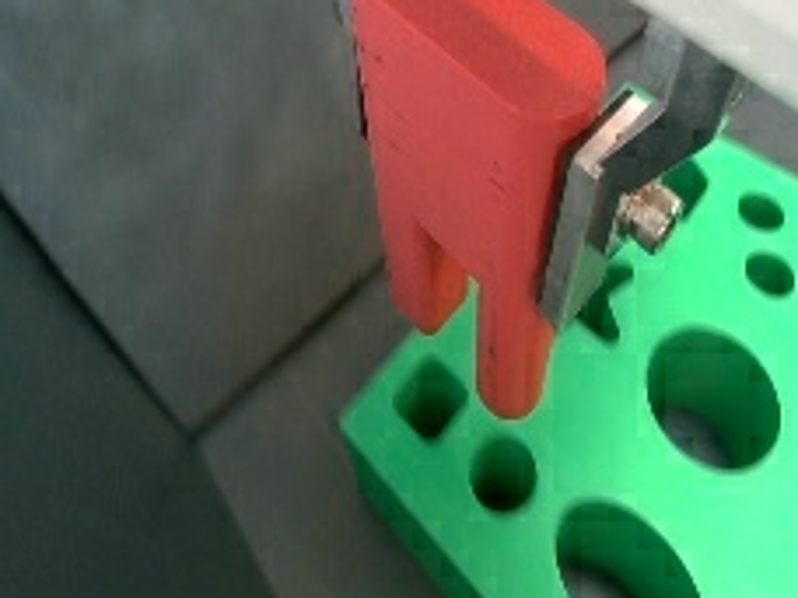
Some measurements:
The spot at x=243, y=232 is 4.7 cm above the table.
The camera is 25.1 cm above the table.
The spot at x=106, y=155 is 9.1 cm above the table.
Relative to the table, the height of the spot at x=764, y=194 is 4.9 cm.
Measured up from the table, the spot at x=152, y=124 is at 9.1 cm.
